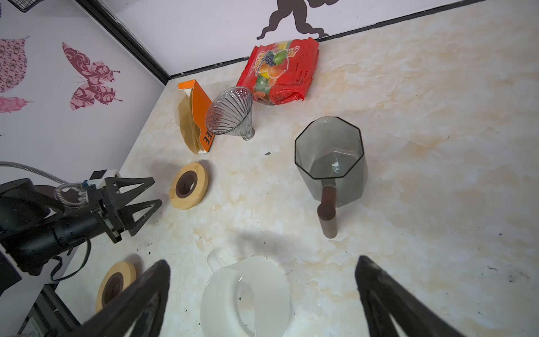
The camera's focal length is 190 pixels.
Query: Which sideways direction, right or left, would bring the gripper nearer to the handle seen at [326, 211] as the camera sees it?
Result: right
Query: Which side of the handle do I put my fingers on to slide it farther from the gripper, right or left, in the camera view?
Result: left
